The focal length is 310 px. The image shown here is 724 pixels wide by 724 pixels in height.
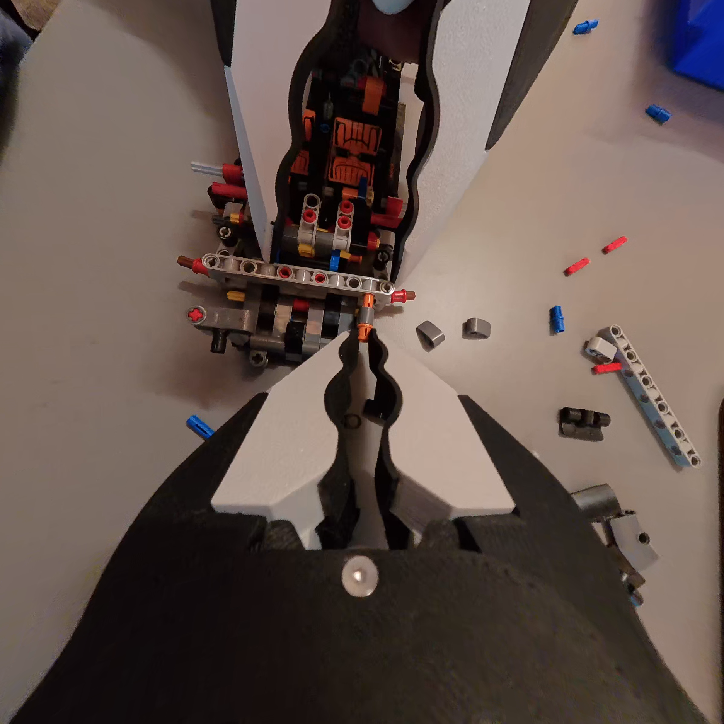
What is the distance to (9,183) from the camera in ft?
0.537

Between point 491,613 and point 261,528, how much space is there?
4.1cm

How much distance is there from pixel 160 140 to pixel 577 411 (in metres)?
0.276

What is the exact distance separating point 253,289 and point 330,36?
94mm

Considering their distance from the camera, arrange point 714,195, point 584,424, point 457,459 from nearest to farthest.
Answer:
point 457,459, point 584,424, point 714,195

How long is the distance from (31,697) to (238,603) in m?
0.027

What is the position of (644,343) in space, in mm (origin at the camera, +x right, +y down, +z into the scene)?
(171, -11, 186)

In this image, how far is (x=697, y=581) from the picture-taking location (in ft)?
0.535

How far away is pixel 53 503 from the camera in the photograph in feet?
0.458

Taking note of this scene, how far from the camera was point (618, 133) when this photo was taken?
0.214 m

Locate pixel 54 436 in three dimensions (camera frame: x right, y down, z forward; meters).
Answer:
(-0.141, 0.034, 0.144)

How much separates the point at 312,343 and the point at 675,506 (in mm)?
216

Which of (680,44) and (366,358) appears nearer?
(366,358)

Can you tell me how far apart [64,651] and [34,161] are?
0.765 ft

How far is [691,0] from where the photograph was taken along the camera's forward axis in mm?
206

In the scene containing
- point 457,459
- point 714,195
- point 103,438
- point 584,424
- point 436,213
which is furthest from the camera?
point 714,195

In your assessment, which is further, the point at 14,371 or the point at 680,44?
the point at 680,44

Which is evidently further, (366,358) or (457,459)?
(366,358)

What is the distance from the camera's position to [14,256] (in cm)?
15.7

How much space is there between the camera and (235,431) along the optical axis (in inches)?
3.17

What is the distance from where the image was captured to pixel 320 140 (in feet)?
0.508

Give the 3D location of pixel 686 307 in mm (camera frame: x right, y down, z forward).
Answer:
(204, -34, 194)

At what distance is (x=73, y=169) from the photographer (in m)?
0.169
